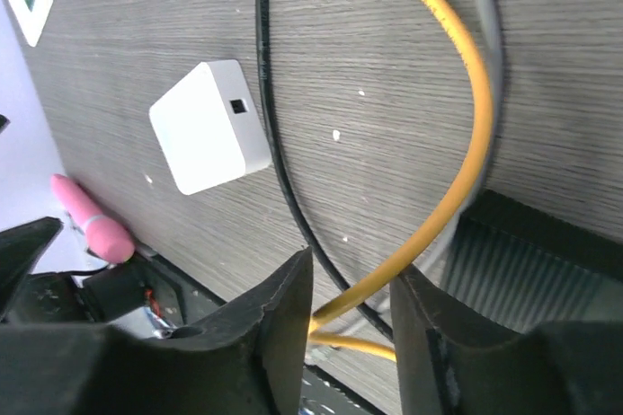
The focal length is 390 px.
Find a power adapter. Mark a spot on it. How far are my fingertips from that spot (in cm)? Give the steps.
Where the fingertips would meet: at (347, 261), depth ≈ 14.9 cm
Power adapter: at (203, 114), depth ≈ 24.2 cm
Ahead = object depth - fingertip depth = 24.2 - 14.9 = 9.3 cm
Right of the fingertips ≈ -9.2 cm
Down from the fingertips ≈ -8.1 cm
Straight-line distance = √(ahead² + right² + down²) = √(9.3² + (-9.2)² + (-8.1)²) = 15.4 cm
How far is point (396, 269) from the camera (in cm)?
12.3
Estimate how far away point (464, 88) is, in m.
0.154
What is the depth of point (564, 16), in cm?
12.5
